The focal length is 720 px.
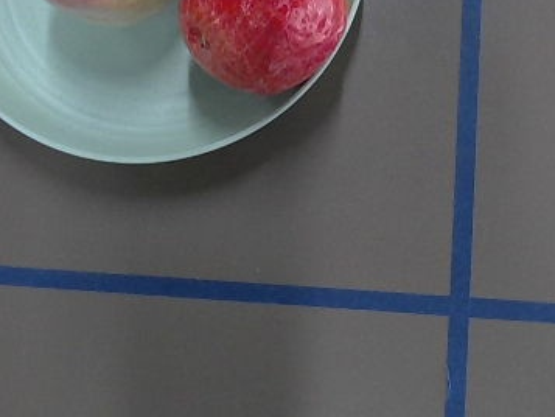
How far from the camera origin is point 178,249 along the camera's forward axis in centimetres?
38.0

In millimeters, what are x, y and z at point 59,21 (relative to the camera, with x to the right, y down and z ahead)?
(-118, -102, 386)

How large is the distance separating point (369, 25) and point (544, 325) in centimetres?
18.1

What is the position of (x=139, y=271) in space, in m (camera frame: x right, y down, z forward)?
(-0.073, 0.033, 0.380)

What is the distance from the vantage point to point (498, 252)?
0.370m

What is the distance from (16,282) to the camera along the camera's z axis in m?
0.383

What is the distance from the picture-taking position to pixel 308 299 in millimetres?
375

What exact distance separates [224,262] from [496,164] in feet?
0.496

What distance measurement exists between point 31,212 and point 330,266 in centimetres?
16.1

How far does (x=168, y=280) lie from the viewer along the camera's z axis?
37.9 cm

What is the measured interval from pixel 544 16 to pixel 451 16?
0.162ft

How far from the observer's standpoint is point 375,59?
380mm

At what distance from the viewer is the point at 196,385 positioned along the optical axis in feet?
1.231

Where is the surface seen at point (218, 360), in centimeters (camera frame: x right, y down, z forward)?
(-3.0, 7.8, 37.5)

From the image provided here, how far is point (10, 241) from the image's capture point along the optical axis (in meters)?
0.385

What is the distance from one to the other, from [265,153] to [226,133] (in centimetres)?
2.5

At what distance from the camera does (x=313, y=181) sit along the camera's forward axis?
378 mm

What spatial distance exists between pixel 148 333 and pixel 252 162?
104 millimetres
